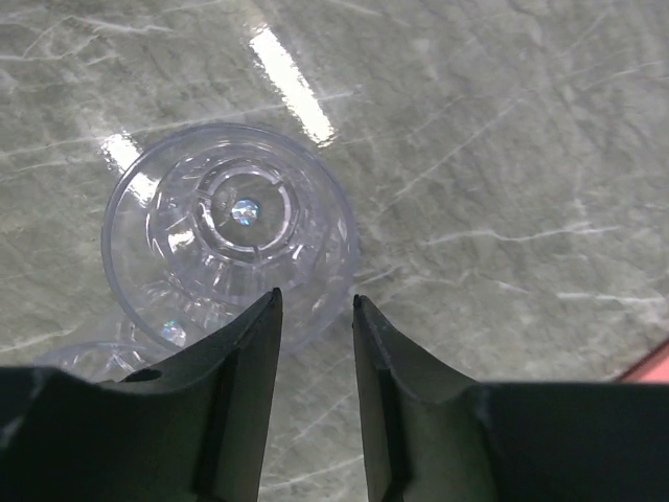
Out of point (x=417, y=197) and point (x=87, y=105), the one further from the camera is point (x=417, y=197).
Looking through the camera, point (x=276, y=418) is about 26.1 cm away.
Seen from the camera, point (x=402, y=290) lies at a depth of 24.9 cm.
From the look of it, point (x=344, y=339) is 25.2 cm from the camera.
The distance between the lens and point (x=115, y=427) is 4.6 cm.
Going straight from point (x=344, y=339) to point (x=417, y=197) covers 9.6 cm.
Looking through the camera, point (x=248, y=381) is about 9.7 cm away.
